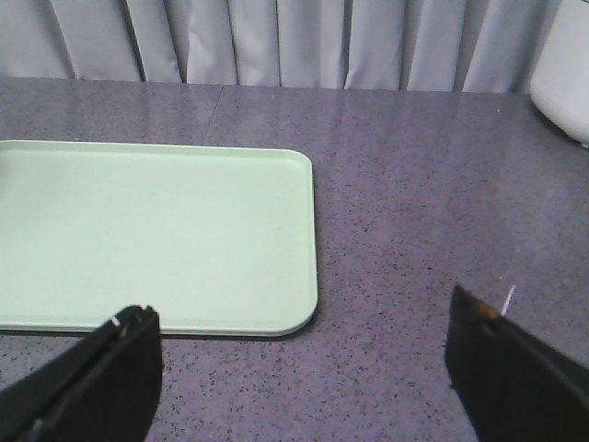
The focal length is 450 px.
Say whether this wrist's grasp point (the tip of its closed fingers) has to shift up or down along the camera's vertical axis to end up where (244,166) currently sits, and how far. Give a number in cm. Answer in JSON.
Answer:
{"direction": "up", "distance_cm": 8.2}

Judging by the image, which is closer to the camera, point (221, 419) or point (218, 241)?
point (221, 419)

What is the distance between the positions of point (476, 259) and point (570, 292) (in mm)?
75

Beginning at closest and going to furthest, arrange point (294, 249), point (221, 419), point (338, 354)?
point (221, 419) < point (338, 354) < point (294, 249)

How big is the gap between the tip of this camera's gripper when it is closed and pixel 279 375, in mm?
205

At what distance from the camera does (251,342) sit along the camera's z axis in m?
0.33

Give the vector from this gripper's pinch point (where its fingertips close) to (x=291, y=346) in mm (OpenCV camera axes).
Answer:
(-3, 65, 207)

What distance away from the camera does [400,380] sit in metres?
0.30

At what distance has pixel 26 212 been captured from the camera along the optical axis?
0.43 meters

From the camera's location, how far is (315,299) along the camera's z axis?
1.127ft

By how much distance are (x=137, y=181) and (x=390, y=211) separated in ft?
0.87

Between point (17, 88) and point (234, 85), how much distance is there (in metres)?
0.32

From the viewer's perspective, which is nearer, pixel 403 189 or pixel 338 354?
pixel 338 354

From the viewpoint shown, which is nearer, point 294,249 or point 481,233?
point 294,249

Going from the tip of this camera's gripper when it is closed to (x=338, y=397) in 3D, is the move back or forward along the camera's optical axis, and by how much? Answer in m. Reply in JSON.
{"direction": "forward", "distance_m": 0.178}

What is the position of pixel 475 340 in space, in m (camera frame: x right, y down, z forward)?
(0.040, 0.028, 0.099)

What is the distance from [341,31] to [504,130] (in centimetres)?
26.8

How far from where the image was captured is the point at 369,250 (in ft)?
1.34

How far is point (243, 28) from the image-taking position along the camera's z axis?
67.3 cm

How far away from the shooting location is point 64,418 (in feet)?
0.24

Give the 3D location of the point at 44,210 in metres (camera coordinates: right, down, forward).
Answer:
(-0.236, 0.000, 0.437)

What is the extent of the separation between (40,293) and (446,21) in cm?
61.8

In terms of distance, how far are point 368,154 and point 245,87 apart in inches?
10.34

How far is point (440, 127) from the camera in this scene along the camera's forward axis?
2.038 feet

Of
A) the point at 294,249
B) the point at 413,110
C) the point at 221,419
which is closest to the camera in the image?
the point at 221,419

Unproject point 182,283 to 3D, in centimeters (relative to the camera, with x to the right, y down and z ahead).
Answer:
(-8.8, 5.9, 36.7)

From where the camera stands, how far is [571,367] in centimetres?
7.9
